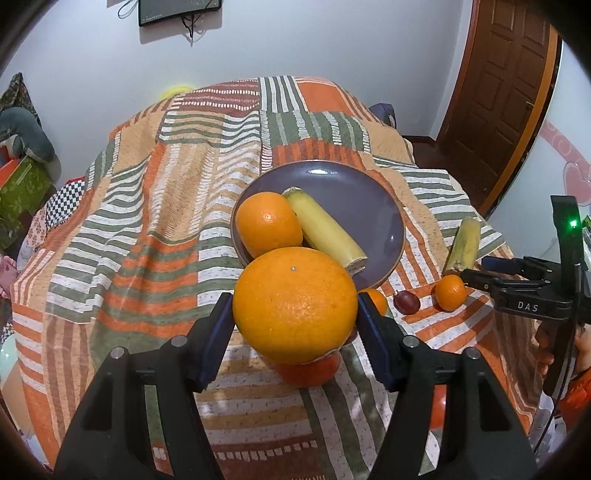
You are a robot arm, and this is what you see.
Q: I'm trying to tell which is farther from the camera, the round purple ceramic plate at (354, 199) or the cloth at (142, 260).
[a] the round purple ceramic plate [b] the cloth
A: [a]
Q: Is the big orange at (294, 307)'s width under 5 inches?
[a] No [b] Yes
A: [b]
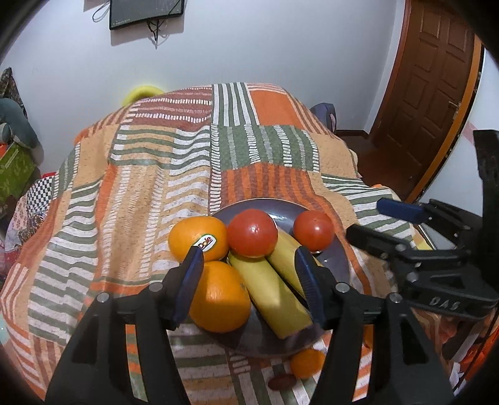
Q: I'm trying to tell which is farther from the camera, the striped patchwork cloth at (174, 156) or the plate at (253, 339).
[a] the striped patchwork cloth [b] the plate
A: [a]
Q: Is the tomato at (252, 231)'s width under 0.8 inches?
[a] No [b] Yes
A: [a]
